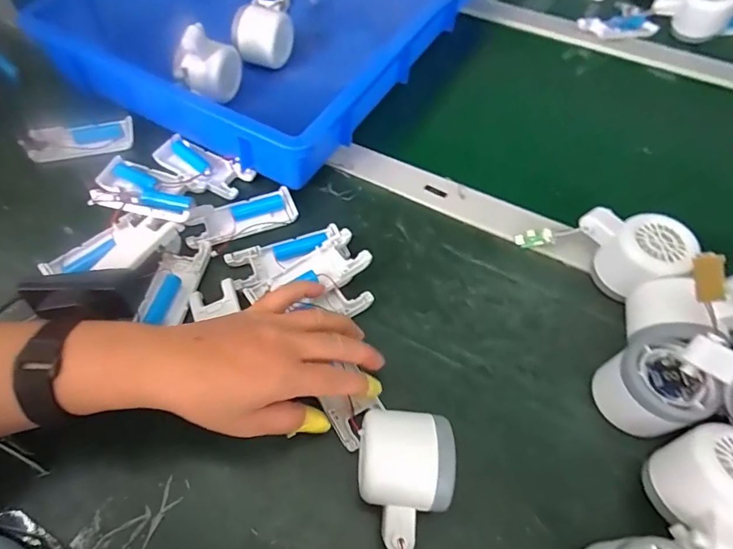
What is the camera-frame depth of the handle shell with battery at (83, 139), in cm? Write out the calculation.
Opposite edges: (22, 148), (133, 132)
Actual size across the view ≈ 11.9 cm
Size in the image = √((133 - 22)² + (148 - 132)²) = 112 px
Focal length ≈ 460 px
Distance from the camera = focal length × actual size / size in the image = 460 × 11.9 / 112 = 48.9 cm
